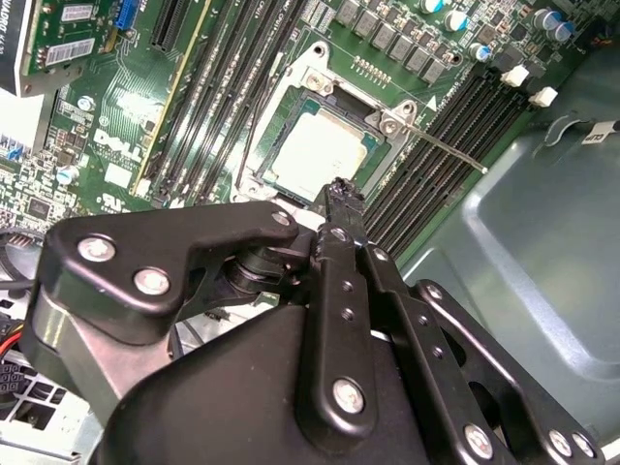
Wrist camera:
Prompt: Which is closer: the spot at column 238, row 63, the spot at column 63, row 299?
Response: The spot at column 63, row 299.

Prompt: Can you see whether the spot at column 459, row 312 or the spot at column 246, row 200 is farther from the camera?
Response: The spot at column 246, row 200.

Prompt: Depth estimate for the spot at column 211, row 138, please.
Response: About 20.9 centimetres.

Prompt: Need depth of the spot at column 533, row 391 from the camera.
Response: About 9.4 centimetres.

